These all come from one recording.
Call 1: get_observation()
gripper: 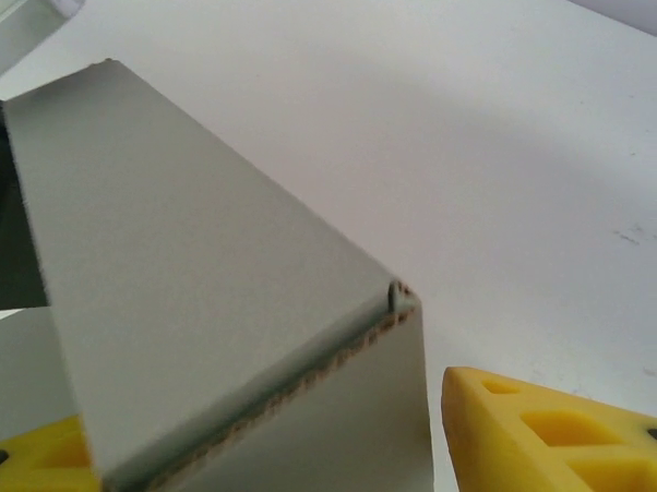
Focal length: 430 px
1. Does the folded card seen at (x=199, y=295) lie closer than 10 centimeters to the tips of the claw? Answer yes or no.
Yes
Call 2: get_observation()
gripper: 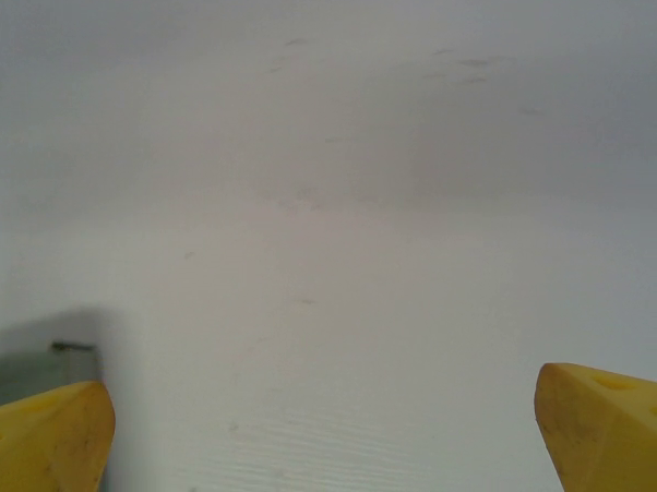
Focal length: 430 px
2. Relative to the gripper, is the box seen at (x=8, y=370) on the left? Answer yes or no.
Yes
